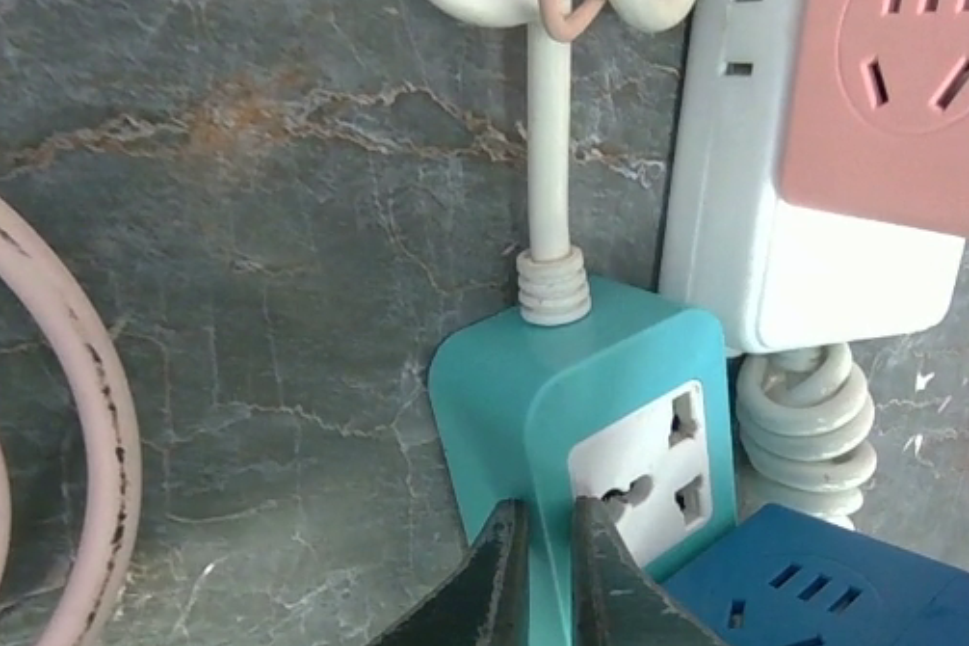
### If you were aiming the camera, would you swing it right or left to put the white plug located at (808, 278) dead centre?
right

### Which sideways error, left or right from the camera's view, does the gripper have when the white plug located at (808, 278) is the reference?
left

